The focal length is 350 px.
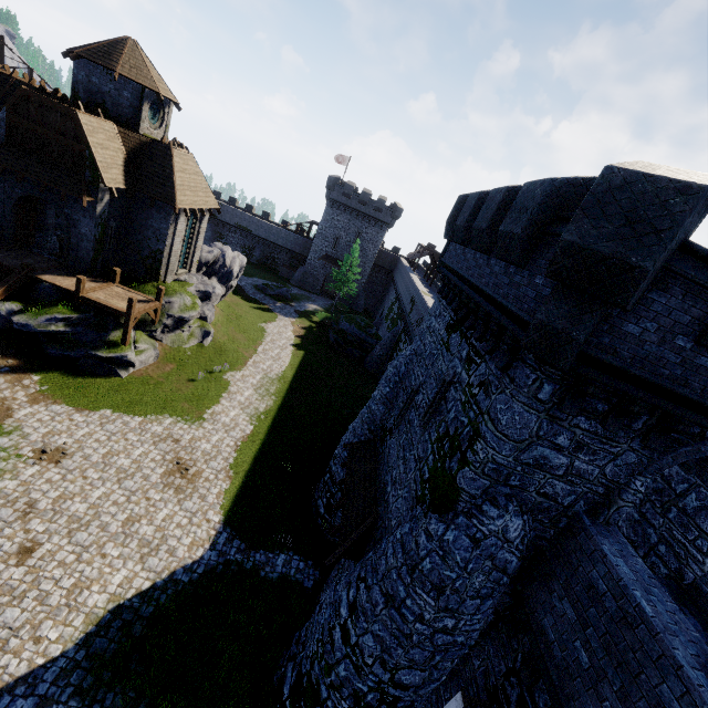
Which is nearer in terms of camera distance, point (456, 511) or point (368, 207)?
point (456, 511)

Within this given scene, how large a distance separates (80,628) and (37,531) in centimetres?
404

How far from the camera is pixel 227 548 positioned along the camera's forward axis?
1540 cm

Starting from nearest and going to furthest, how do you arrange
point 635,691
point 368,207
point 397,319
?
point 635,691 → point 397,319 → point 368,207

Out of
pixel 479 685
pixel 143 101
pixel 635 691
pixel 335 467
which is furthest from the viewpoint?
pixel 143 101

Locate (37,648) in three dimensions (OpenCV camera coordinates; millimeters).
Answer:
(-9282, 8634, 10367)

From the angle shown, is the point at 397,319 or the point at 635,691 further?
the point at 397,319

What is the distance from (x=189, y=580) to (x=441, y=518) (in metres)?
11.0

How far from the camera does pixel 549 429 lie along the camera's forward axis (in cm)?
736

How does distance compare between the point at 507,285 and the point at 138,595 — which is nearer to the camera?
the point at 507,285

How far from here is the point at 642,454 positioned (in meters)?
7.47

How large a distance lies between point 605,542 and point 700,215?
6.36m

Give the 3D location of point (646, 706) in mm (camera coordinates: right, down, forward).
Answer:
(4614, 5556, 5582)

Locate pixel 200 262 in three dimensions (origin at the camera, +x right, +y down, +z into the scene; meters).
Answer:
(-13.57, -8.08, 31.36)

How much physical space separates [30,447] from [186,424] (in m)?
6.68

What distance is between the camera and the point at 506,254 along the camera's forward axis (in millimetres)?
8359

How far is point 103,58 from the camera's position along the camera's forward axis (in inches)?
841

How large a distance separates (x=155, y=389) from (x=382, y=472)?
15.9 m

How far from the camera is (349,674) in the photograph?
9242 millimetres

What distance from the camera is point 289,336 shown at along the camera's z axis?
37.8m

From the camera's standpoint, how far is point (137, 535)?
46.4ft

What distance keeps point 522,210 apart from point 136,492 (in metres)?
18.1

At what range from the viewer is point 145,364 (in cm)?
2306
